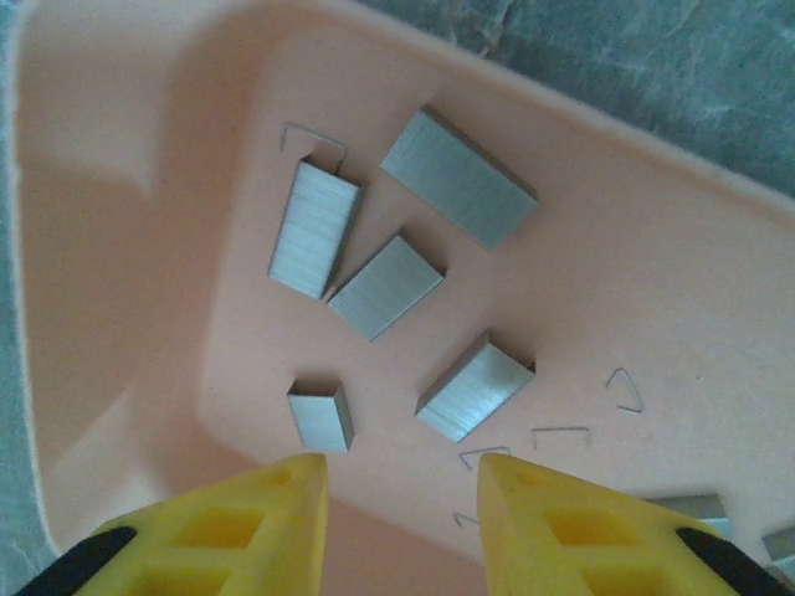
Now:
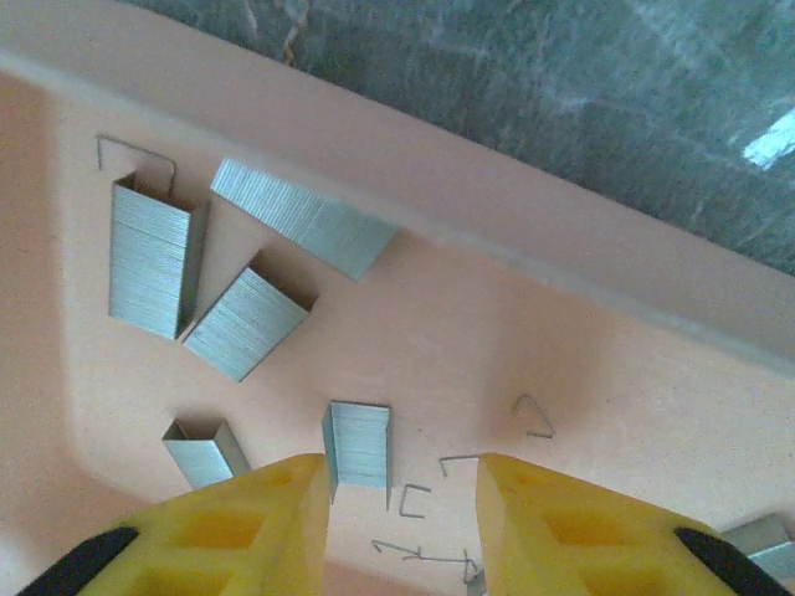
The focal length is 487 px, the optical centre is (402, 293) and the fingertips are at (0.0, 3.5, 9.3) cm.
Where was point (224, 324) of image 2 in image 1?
[367, 287]
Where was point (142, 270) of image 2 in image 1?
[305, 235]
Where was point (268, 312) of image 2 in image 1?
[408, 277]
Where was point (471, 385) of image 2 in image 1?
[571, 356]
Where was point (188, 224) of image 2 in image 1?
[353, 196]
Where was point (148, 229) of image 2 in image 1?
[318, 199]
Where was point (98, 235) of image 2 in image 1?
[266, 206]
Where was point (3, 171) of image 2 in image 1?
[204, 150]
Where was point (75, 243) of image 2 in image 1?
[246, 213]
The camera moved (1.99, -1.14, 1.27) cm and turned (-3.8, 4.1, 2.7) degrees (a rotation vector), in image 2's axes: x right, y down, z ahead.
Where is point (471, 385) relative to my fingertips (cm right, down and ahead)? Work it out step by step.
Same point in image 1: (571, 356)
Lens distortion: small
With the camera's turn undone = (571, 356) rotated by (3.8, -4.1, -2.7) degrees = (534, 315)
Shift in y = 315 - 385 = -70 px
Pixels from centre = 315 - 293 = 22 px
Depth = (focal length * move down - pixels from centre * move ahead) / shift = (487 * (-1.14) - 22 * 1.27) / (-70) = (-555.18 - 27.94) / (-70) = -583.12 / (-70) = 8.3 cm
Right of the camera = (x - centre x) * depth / focal length = (471 - 402) * 8.3 / 487 = 1.2 cm
Down from the camera = (y - centre y) * depth / focal length = (385 - 293) * 8.3 / 487 = 1.6 cm
From the fingertips = (right, down, depth) - fingertips = (1.2, 1.6, 8.3) - (0.0, 3.5, 9.3) = (1.2, -1.9, -1.0) cm
Would the fingertips close on that exact spot? no
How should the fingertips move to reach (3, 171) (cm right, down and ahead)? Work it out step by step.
Same point in image 1: (204, 150)
Lens distortion: small
With the camera's turn undone = (204, 150) rotated by (3.8, -4.1, -2.7) degrees = (149, 120)
Shift in x = 149 - 3 = 146 px
Pixels from centre = 149 - 402 = -253 px
Depth = (focal length * move right - pixels from centre * move ahead) / shift = (487 * 1.99 - (-253) * 1.27) / 146 = (969.13 - (-321.31)) / 146 = 1290.44 / 146 = 8.8 cm
Right of the camera = (x - centre x) * depth / focal length = (3 - 402) * 8.8 / 487 = -7.2 cm
Down from the camera = (y - centre y) * depth / focal length = (171 - 293) * 8.8 / 487 = -2.2 cm
From the fingertips = (right, down, depth) - fingertips = (-7.2, -2.2, 8.8) - (0.0, 3.5, 9.3) = (-7.2, -5.7, -0.5) cm
Would the fingertips close on that exact spot? no
